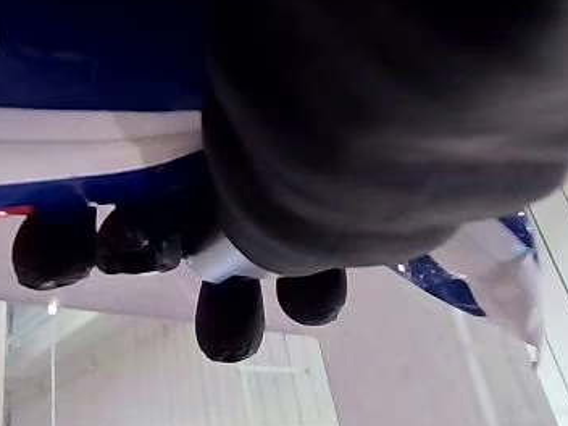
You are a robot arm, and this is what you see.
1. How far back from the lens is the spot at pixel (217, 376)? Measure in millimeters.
567 millimeters
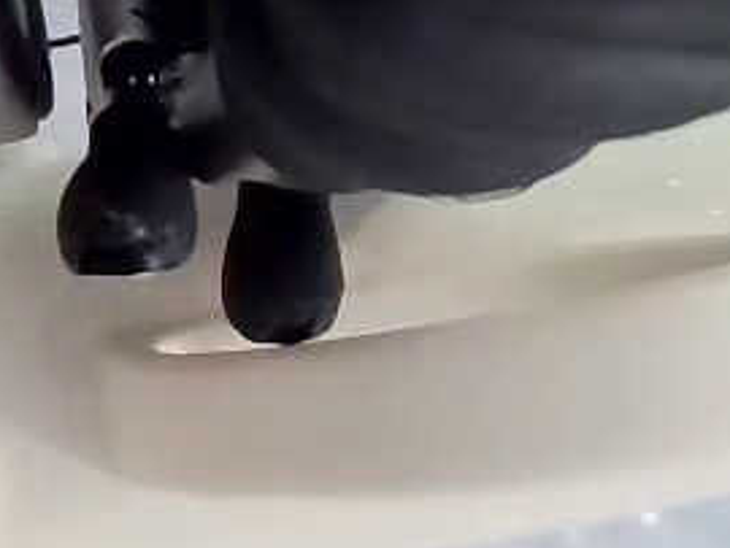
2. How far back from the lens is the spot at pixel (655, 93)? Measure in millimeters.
63 millimeters
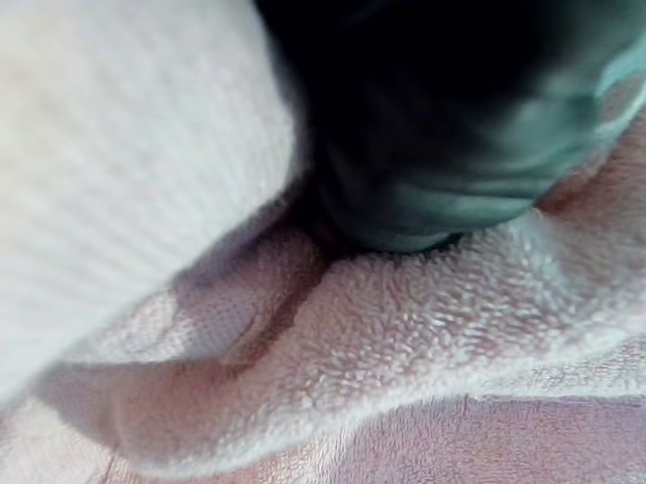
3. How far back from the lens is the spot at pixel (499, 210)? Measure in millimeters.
63 millimeters
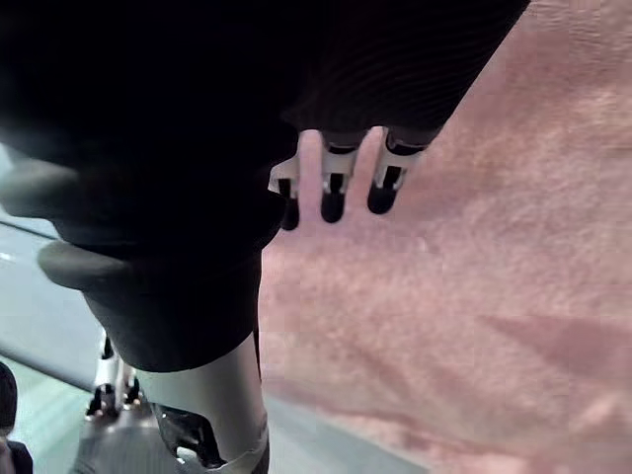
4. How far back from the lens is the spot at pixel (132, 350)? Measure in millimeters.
72 millimeters
